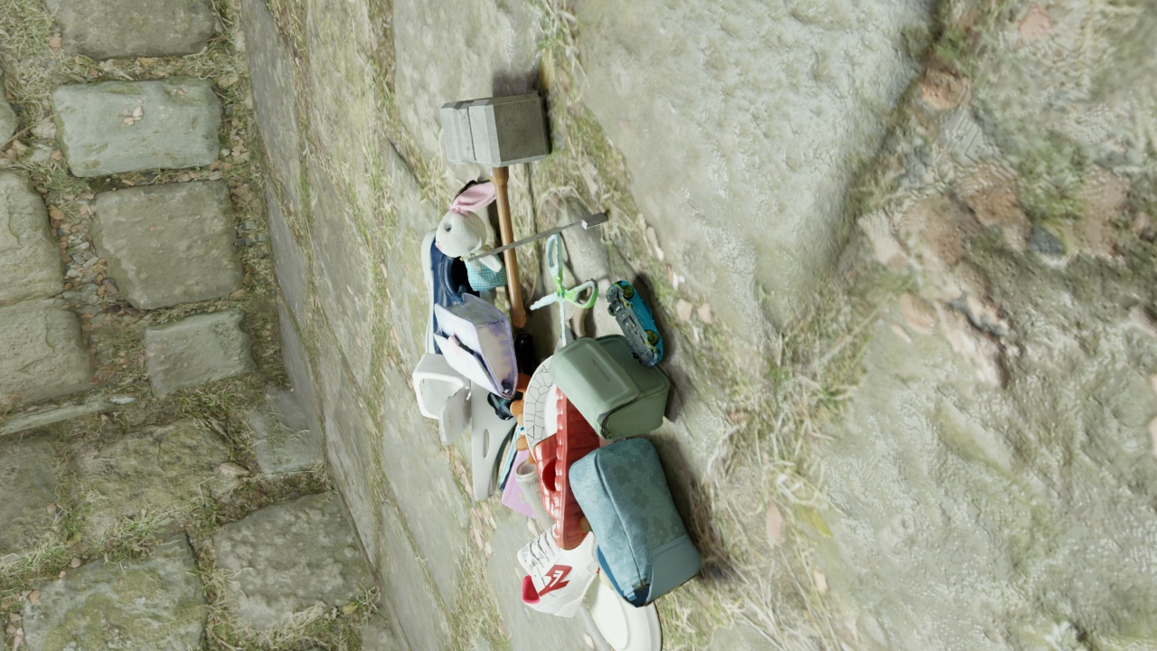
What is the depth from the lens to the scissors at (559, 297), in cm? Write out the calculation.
Edge pixels: (558, 233), (562, 347)
Physical size across the view ≈ 14.9 cm
Apparent size = √((562 - 558)² + (347 - 233)²) = 114 px
Focal length ≈ 830 px
Distance from the camera = focal length · physical size / apparent size = 830 · 14.9 / 114 = 108.5 cm
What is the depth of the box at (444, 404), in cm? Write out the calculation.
Edge pixels: (420, 360), (466, 427)
Physical size across the view ≈ 13.3 cm
Apparent size = √((466 - 420)² + (427 - 360)²) = 81 px
Distance from the camera = focal length · physical size / apparent size = 830 · 13.3 / 81 = 136.3 cm
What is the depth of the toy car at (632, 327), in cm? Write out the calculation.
Edge pixels: (612, 283), (660, 362)
Physical size across the view ≈ 10.6 cm
Apparent size = √((660 - 612)² + (362 - 283)²) = 92 px
Distance from the camera = focal length · physical size / apparent size = 830 · 10.6 / 92 = 95.6 cm
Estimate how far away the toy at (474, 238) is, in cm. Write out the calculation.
Edge pixels: (466, 184), (481, 295)
Physical size across the view ≈ 17.0 cm
Apparent size = √((481 - 466)² + (295 - 184)²) = 112 px
Distance from the camera = focal length · physical size / apparent size = 830 · 17.0 / 112 = 126.0 cm
